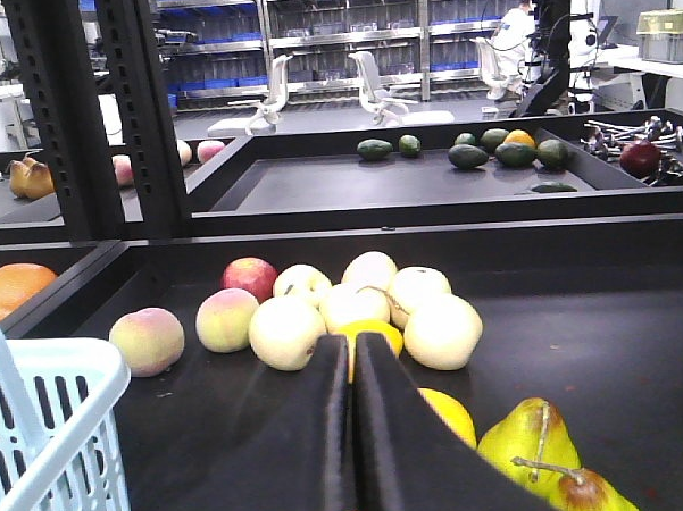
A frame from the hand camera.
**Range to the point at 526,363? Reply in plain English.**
Looking through the camera, the point at 526,363 is about 60.5 centimeters away.

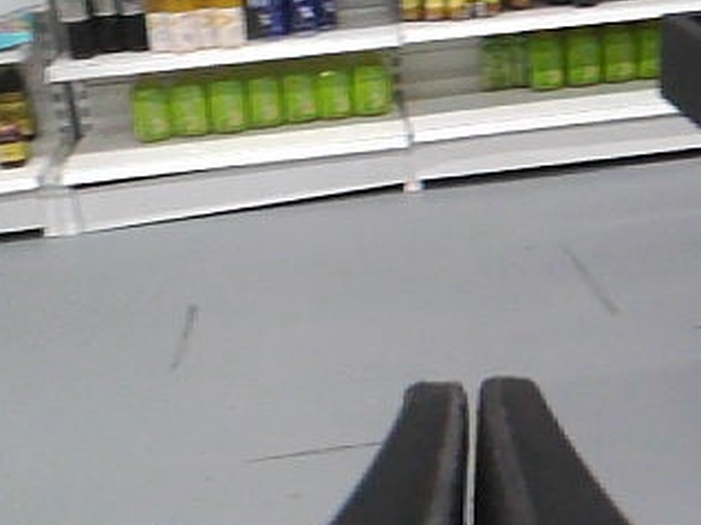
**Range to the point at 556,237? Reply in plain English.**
Looking through the camera, the point at 556,237 is about 248.0 centimeters away.

